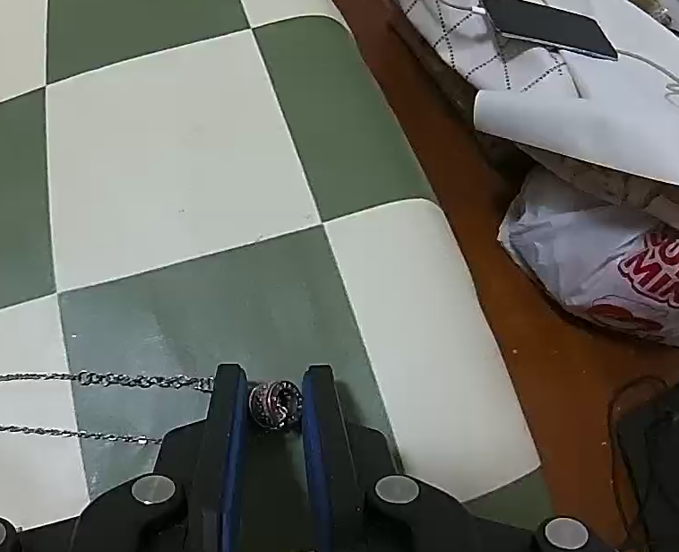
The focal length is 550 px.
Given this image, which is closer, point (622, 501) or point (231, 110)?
point (231, 110)

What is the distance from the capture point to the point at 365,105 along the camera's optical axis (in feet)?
0.55

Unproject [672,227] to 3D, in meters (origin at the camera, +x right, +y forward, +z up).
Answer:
(0.312, 0.447, 0.040)

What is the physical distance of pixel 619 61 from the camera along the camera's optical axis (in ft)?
1.69

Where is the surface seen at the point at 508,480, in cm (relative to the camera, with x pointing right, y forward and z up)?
(4.3, 12.8, -5.1)

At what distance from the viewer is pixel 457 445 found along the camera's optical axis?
5.12 inches

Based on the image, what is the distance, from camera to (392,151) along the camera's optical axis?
0.16 m

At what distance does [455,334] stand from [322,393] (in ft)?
0.15

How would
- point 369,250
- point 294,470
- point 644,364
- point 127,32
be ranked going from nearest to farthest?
1. point 294,470
2. point 369,250
3. point 127,32
4. point 644,364

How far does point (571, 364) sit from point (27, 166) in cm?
59.0

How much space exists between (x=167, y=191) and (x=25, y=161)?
0.169ft

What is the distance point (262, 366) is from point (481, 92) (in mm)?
435

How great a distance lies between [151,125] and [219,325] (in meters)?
0.07

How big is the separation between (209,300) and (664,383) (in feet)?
2.09

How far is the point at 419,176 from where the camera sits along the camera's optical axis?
0.16 m

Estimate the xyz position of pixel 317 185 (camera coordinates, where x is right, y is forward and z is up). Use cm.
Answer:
(-0.6, 15.5, 2.5)

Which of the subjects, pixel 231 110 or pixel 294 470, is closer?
pixel 294 470

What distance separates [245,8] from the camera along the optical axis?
18.2 cm

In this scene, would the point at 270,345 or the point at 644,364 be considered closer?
the point at 270,345

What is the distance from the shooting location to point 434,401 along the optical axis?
5.27 inches

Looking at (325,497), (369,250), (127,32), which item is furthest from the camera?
(127,32)

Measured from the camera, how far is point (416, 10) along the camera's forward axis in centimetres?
57.5

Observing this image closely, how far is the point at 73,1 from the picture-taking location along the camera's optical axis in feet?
0.60
